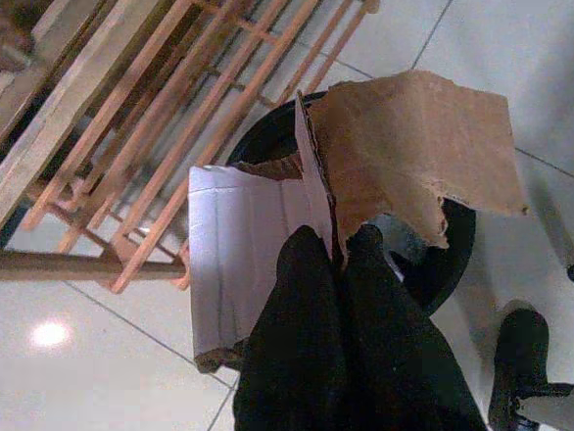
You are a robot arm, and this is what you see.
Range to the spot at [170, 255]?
24.2 inches
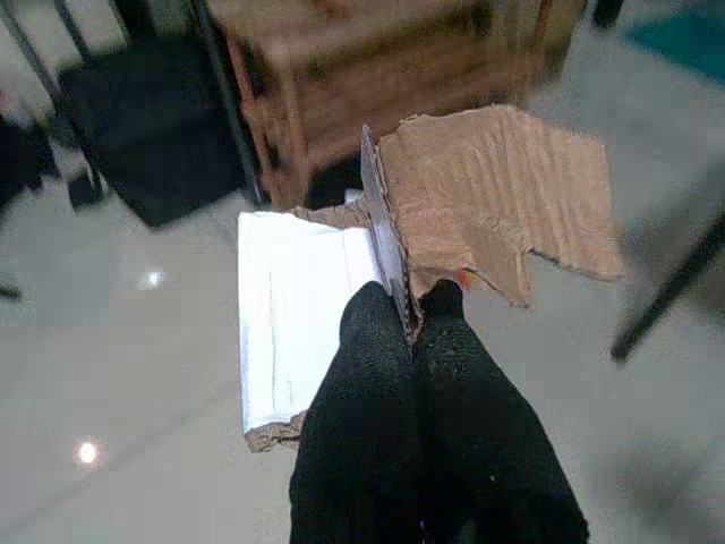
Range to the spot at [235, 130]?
34.3 inches
